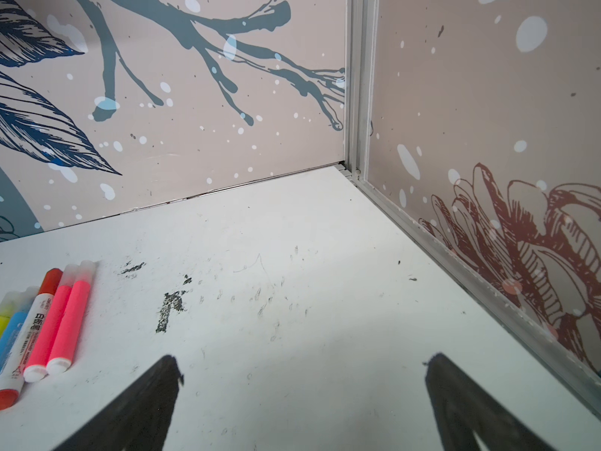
**Question:** Forward distance along the gripper's pointing direction, fingertips to the red cap at (x=52, y=279)?
**Answer:** Around 168 mm.

**Question:** Do I correct left or right to get aligned with the red cap at (x=52, y=279)?
**Answer:** Left.

**Question:** side-to-side offset of the white-bodied pen at (x=27, y=342) from fingertips
**Answer:** 244 mm to the left.

**Question:** Determine the axial distance between the fingertips and the white-bodied pen at (x=27, y=342).
**Answer:** Around 97 mm.

